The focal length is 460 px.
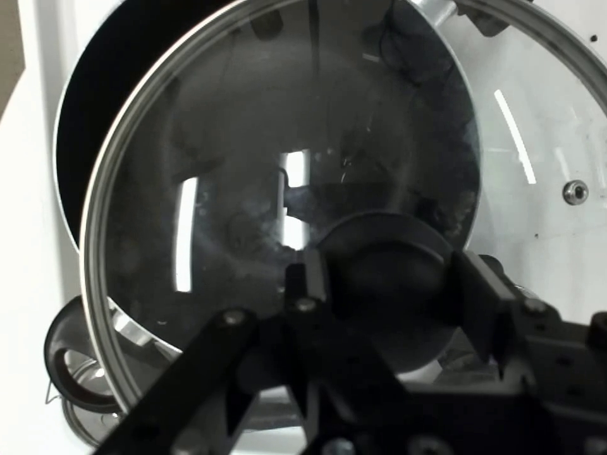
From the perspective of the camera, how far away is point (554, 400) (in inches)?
3.36

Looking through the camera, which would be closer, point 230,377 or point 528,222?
point 230,377

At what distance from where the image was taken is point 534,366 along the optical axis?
0.096 m

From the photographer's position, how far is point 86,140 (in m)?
0.307

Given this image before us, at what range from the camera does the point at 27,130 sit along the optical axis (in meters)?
0.400

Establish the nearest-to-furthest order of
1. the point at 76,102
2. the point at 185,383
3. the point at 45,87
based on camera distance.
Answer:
1. the point at 185,383
2. the point at 76,102
3. the point at 45,87

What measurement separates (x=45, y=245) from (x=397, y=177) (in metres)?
0.355

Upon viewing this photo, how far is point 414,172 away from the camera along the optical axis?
204 millimetres

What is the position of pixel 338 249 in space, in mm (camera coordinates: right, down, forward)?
(12, 8, 162)

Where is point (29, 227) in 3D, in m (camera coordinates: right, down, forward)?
(-0.250, 0.000, 0.423)

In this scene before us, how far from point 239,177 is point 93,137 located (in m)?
0.157

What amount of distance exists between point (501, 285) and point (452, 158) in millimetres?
79

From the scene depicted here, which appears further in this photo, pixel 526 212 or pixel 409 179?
pixel 526 212

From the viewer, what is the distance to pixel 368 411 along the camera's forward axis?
0.270 ft

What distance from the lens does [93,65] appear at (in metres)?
0.282

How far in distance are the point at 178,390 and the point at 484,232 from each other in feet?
1.124

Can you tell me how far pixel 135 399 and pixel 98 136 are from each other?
7.22 inches

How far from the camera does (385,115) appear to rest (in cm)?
20.2

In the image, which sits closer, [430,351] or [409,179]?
[430,351]

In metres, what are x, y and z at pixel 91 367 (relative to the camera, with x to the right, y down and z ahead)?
(-0.150, 0.099, 0.329)

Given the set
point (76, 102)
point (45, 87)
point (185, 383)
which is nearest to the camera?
point (185, 383)

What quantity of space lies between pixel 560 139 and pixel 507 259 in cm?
10.4

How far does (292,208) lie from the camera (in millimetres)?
207
